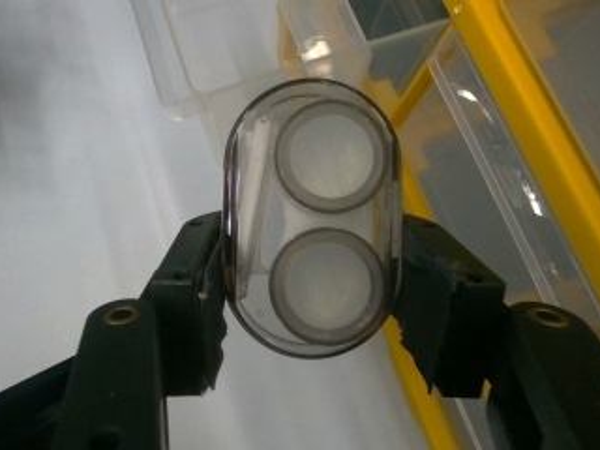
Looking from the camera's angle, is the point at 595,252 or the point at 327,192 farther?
the point at 595,252

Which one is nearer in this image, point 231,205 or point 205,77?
point 231,205

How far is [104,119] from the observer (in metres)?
0.342

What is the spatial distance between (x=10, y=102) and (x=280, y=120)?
36.9 cm

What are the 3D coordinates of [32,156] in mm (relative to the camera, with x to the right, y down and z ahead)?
(-226, -58, 326)

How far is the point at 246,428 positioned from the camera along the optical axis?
295 millimetres

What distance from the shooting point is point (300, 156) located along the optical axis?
7.9 cm

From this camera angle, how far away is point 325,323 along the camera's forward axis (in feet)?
0.253

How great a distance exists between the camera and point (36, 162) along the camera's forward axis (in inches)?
12.80

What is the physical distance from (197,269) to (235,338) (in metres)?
0.251

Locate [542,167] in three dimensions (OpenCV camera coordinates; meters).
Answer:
(0.077, -0.018, 0.136)

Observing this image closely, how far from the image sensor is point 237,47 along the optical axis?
37.5 cm

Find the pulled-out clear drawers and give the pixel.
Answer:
(321, 42)

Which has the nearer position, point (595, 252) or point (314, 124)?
point (314, 124)

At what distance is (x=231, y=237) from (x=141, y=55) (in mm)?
349

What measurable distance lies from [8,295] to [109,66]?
0.702 ft

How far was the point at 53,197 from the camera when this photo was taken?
319 millimetres

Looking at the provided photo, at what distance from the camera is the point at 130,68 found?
0.357 metres
